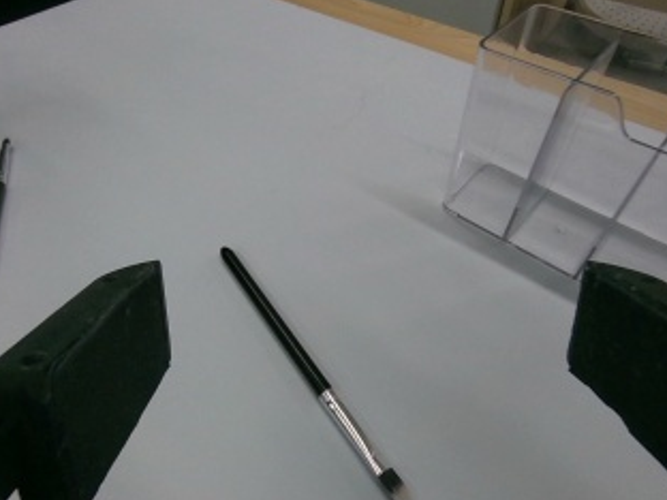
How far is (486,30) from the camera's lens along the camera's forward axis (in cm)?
140.4

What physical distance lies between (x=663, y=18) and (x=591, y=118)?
181.0 cm

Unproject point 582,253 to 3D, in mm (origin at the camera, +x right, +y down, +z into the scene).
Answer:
(125, 2, 234)

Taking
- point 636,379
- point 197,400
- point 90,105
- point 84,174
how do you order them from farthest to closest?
1. point 90,105
2. point 84,174
3. point 197,400
4. point 636,379

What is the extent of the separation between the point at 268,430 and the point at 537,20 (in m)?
0.231

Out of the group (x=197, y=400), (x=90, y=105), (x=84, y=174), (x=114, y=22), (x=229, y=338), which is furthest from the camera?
(x=114, y=22)

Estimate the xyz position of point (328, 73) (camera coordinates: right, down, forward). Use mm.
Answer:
(-5, -146, 386)

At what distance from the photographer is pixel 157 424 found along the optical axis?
198 millimetres

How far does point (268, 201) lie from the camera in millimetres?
287

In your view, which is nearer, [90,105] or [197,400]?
[197,400]

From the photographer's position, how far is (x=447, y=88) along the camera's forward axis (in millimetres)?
370

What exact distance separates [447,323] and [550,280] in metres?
0.064

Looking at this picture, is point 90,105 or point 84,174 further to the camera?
point 90,105

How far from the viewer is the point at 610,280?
86 mm

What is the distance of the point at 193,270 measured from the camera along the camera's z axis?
0.828ft

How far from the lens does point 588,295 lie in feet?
0.300

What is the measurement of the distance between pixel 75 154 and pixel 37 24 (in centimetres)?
23.4

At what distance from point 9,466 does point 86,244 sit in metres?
0.232

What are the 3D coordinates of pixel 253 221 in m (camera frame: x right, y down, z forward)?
(-0.048, -0.017, 0.276)

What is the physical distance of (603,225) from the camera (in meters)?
0.217

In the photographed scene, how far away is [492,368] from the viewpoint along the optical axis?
0.704ft

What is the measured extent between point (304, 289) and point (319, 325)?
0.023 m
